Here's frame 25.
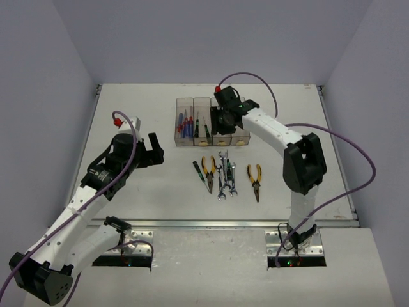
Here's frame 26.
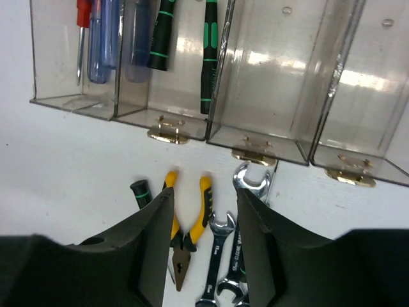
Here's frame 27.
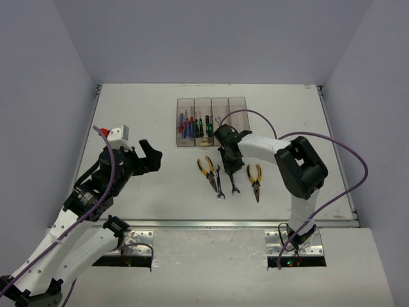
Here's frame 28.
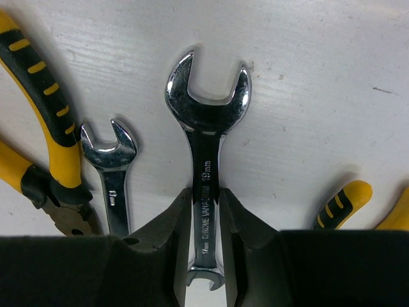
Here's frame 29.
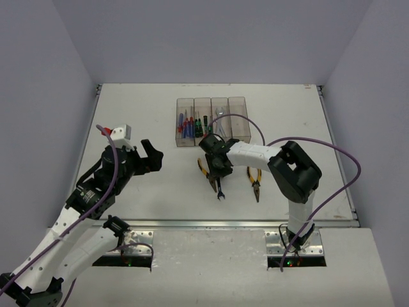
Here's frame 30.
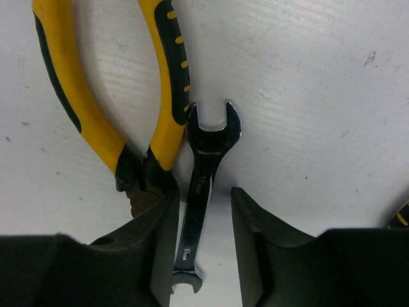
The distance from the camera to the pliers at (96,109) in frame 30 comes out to 115 mm.
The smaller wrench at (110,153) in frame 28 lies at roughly 128 mm from the camera.
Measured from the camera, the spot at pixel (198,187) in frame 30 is 141 mm away.
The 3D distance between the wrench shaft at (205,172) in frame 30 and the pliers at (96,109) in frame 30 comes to 62 mm.
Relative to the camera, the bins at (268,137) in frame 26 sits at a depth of 239 mm.
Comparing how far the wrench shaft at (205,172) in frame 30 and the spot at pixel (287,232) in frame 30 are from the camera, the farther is the wrench shaft at (205,172) in frame 30.
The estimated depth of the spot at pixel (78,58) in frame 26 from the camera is 261 mm.
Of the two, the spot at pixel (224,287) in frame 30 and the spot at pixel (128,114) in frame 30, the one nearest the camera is the spot at pixel (128,114) in frame 30.
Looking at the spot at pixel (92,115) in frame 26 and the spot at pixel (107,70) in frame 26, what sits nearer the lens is the spot at pixel (92,115) in frame 26.
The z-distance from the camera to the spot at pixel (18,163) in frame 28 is 127 mm.
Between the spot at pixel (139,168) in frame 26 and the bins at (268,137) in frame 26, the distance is 148 mm.
